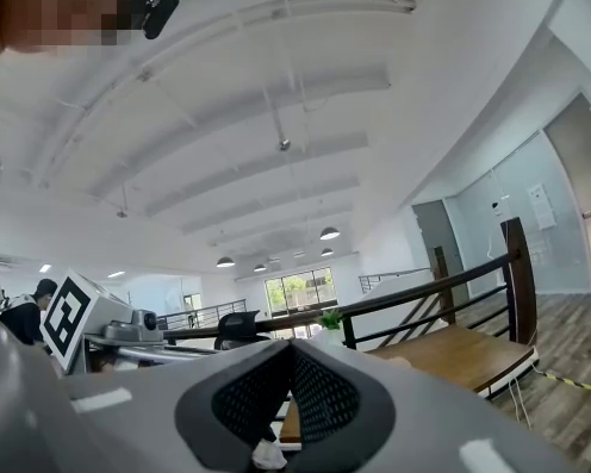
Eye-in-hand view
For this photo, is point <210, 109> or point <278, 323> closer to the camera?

point <278, 323>

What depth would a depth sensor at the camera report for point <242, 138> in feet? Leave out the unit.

10.3

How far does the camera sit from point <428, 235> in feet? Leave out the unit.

12.0

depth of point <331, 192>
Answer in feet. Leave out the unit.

17.6

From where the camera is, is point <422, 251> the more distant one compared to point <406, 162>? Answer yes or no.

yes

